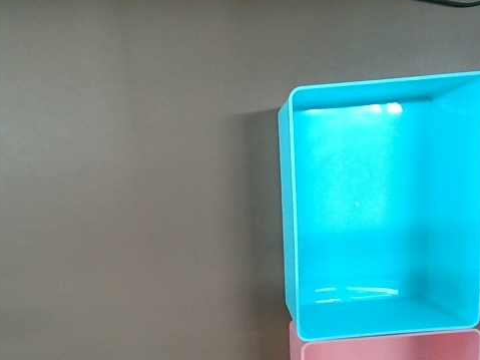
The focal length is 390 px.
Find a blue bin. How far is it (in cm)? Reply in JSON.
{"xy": [384, 157], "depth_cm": 56.2}
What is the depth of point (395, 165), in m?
0.56
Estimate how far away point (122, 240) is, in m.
0.58
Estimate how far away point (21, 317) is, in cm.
60.4
